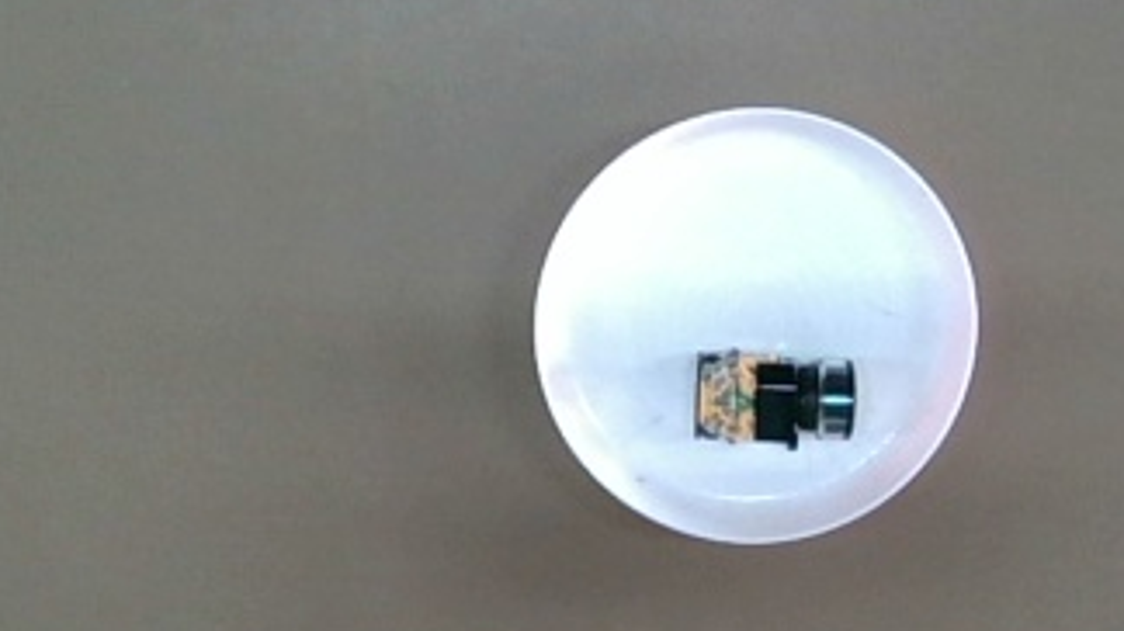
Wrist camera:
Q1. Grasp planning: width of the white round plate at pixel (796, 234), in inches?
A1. Approx. 7.2 inches.

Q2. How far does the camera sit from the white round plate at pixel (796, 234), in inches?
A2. Approx. 22.5 inches.

